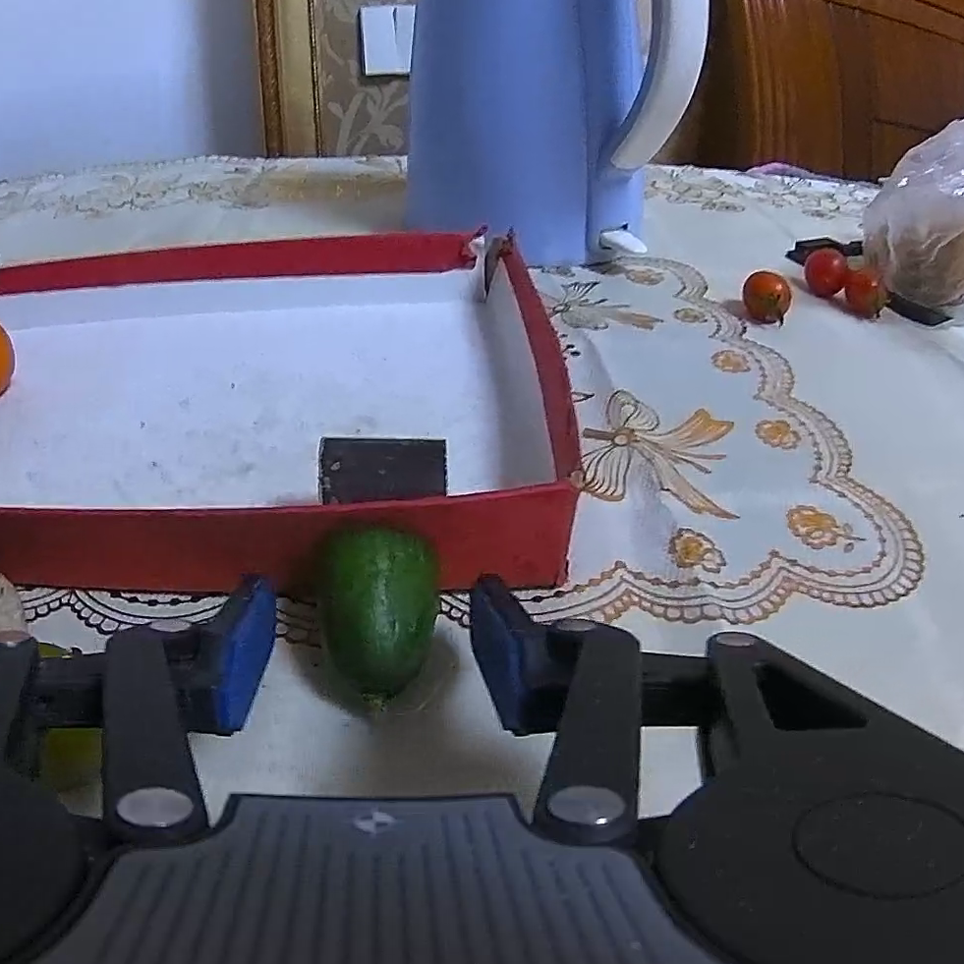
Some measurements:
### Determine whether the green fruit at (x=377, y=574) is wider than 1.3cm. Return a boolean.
true

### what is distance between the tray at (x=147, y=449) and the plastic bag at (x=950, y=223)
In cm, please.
40.7cm

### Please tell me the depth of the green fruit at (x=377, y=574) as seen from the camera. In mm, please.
167mm

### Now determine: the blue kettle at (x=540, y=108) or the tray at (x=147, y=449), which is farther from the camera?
the blue kettle

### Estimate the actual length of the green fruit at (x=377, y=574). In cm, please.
4.2cm

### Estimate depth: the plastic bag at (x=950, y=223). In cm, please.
29.2cm

